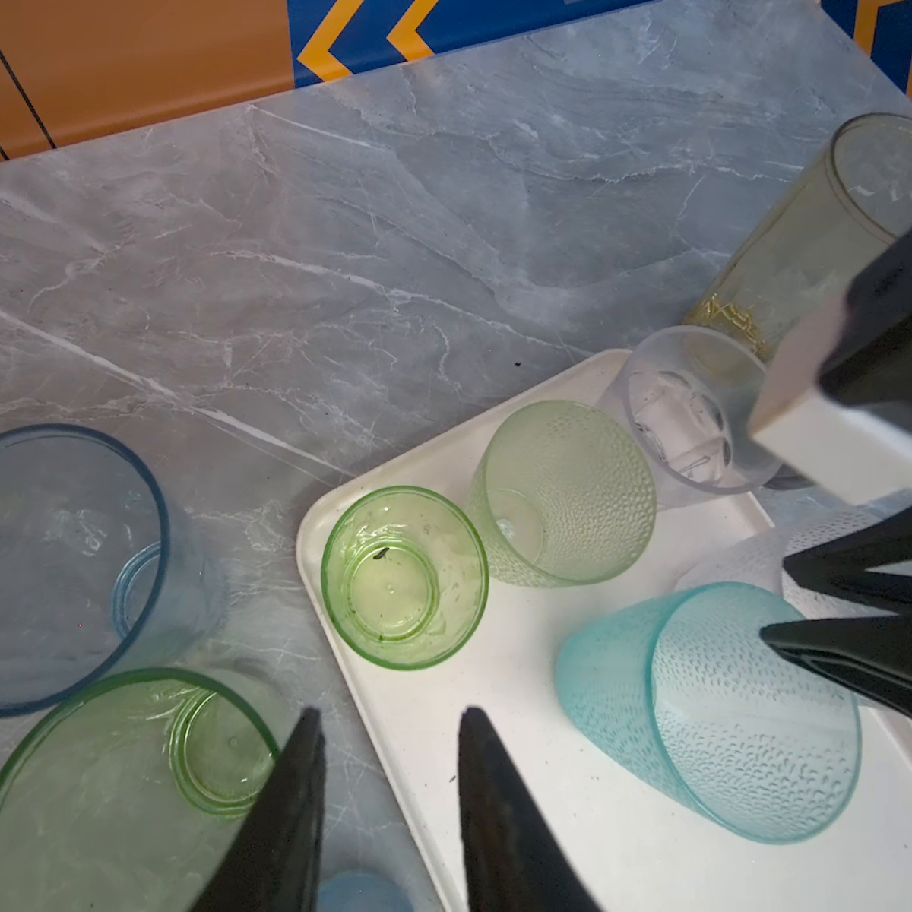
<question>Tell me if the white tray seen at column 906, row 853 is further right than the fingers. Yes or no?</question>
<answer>yes</answer>
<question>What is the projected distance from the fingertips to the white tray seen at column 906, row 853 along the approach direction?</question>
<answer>about 90 mm</answer>
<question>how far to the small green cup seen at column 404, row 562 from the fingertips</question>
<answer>about 203 mm</answer>
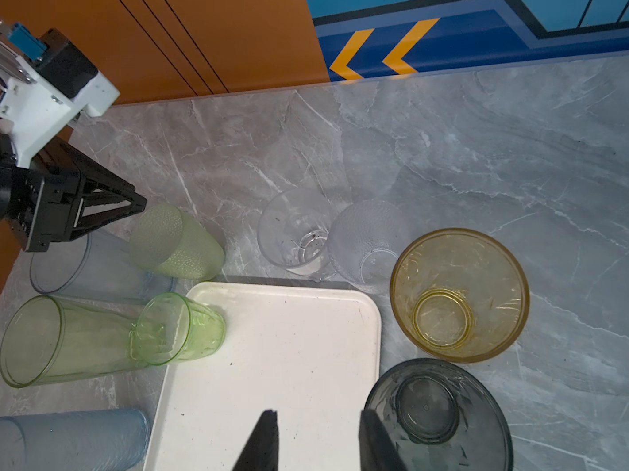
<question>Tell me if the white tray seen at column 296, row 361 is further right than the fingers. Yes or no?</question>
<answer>no</answer>
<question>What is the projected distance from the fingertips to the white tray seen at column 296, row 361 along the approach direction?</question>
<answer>about 198 mm</answer>
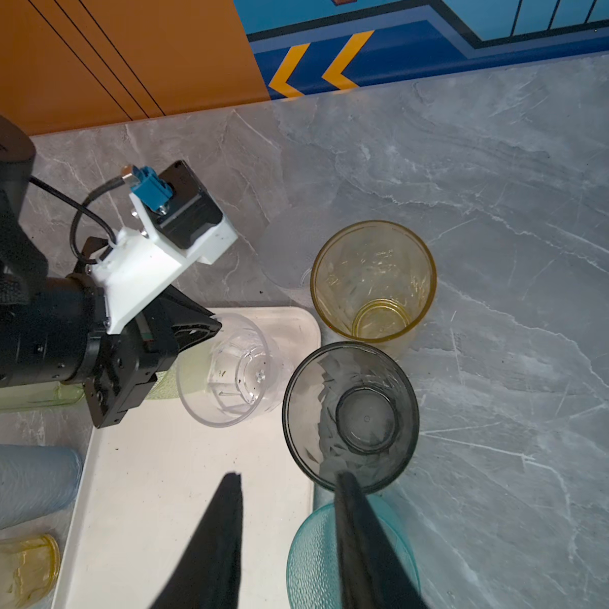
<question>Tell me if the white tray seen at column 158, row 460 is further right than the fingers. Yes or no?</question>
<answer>no</answer>
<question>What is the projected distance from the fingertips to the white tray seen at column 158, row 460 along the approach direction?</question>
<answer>about 202 mm</answer>
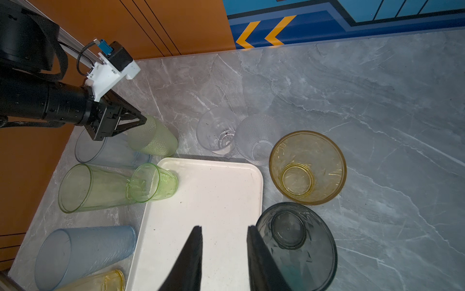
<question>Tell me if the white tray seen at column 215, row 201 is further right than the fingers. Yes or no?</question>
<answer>no</answer>
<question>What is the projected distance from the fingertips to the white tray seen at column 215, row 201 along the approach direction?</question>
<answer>about 197 mm</answer>
